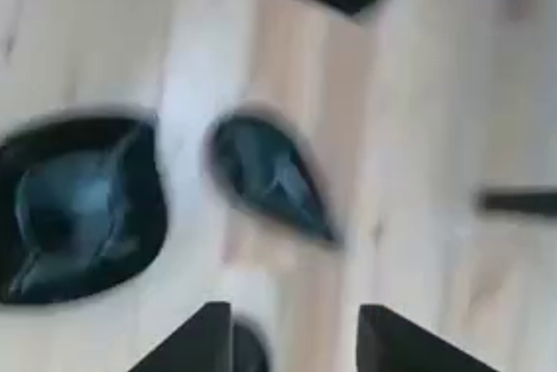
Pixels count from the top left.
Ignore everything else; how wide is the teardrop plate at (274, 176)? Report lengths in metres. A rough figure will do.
0.04 m

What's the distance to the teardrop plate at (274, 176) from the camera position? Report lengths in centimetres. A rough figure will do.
35 cm

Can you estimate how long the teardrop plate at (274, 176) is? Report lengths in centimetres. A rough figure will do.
9 cm

